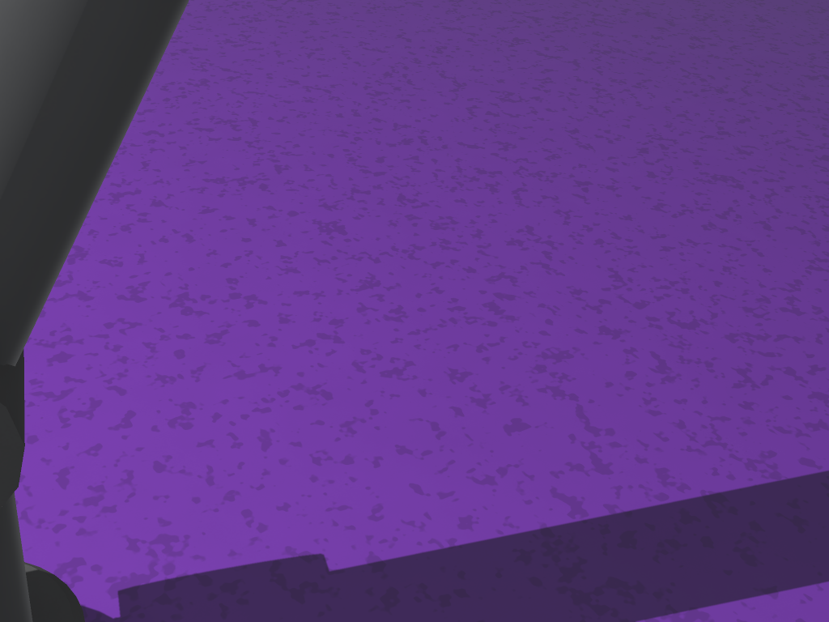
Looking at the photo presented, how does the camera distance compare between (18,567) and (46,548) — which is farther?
(46,548)

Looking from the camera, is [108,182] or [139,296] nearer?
[139,296]

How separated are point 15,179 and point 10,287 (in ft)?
0.107

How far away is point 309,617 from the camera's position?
17.30 inches

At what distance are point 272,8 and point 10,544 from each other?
0.884m

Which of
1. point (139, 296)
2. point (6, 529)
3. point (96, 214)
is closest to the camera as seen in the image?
point (6, 529)

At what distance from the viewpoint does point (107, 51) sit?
0.258 meters

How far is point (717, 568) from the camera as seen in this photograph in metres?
0.484

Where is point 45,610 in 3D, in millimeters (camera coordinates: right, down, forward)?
(-133, 108, 386)

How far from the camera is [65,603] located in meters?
0.390

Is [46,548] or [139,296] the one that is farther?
[139,296]

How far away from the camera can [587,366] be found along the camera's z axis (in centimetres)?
61.4

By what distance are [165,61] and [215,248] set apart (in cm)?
35.2

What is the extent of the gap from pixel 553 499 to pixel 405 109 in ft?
1.617

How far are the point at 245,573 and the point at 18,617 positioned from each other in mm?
115

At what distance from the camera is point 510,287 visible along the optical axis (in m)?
0.682

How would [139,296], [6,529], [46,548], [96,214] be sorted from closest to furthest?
[6,529]
[46,548]
[139,296]
[96,214]

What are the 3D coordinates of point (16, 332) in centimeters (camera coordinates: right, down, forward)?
(-11.0, 0.6, 29.8)

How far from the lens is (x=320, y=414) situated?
0.554 meters

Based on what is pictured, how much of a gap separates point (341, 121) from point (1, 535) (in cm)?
60.1

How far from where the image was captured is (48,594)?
1.289 feet

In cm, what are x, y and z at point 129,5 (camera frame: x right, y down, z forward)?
(-6.7, -7.2, 25.4)

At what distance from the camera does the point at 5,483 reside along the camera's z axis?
0.302 metres
